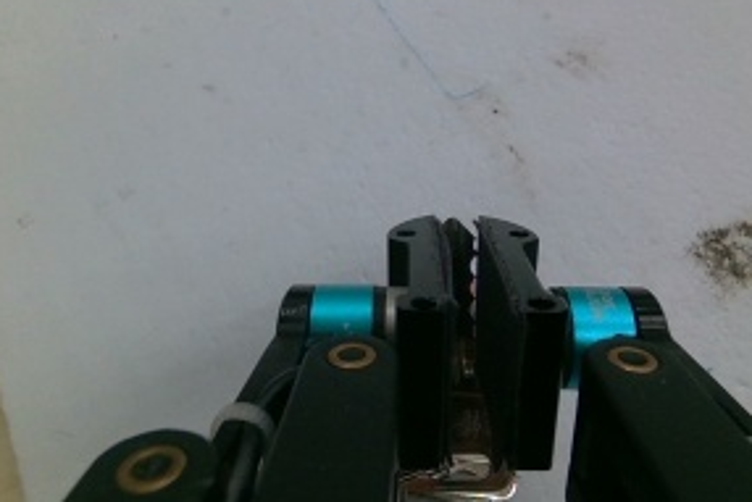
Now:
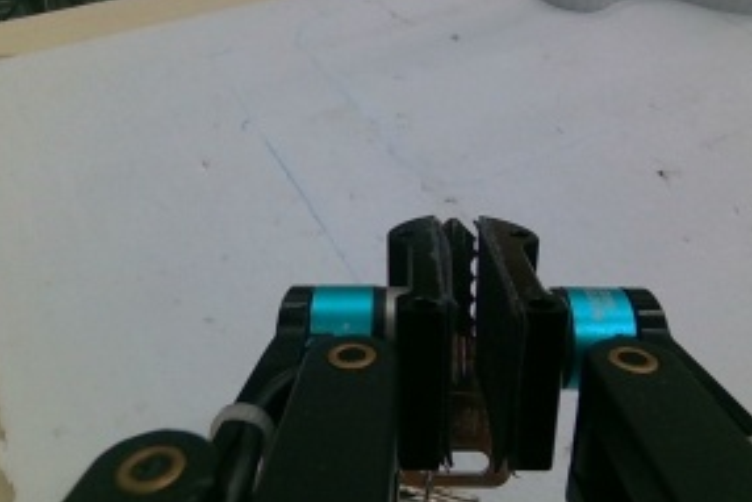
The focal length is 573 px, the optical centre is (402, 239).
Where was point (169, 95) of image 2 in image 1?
out of view
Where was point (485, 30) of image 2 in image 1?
out of view
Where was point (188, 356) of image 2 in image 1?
[184, 132]
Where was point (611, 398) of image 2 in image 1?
on the gripper
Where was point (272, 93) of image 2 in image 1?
out of view
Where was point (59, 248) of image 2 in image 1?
[8, 1]
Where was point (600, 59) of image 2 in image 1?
out of view
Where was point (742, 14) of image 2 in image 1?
out of view
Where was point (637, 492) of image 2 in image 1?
on the gripper
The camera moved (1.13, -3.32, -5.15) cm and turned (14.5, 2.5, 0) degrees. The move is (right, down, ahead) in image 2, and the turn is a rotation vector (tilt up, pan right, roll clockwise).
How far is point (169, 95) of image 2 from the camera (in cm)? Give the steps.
Match in image 1: out of view, so can't triangulate
Depth: about 30.8 cm
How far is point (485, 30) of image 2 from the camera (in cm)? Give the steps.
Match in image 1: out of view, so can't triangulate
Depth: about 37.1 cm
